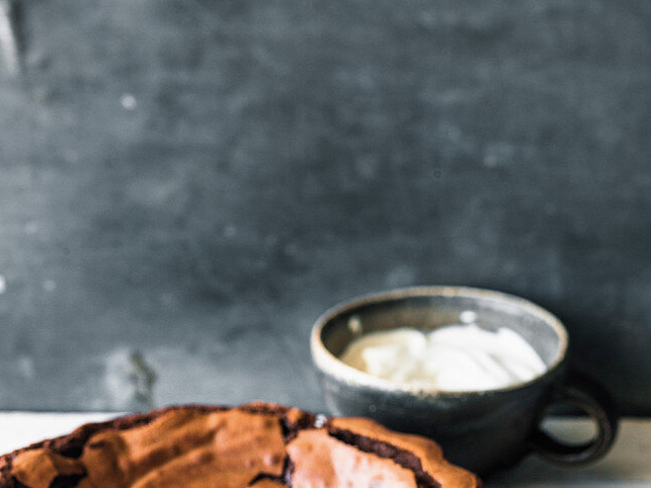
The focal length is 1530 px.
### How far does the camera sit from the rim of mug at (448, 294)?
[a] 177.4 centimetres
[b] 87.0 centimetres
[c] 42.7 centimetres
[b]

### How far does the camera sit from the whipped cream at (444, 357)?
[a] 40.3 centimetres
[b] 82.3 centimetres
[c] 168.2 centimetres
[b]

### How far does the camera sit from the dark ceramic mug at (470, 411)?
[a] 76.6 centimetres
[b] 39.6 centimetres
[a]

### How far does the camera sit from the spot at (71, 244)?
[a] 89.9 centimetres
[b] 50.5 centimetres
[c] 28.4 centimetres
[a]

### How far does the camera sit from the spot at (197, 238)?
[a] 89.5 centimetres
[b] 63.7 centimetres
[a]

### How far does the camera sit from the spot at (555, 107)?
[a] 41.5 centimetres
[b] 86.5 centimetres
[b]

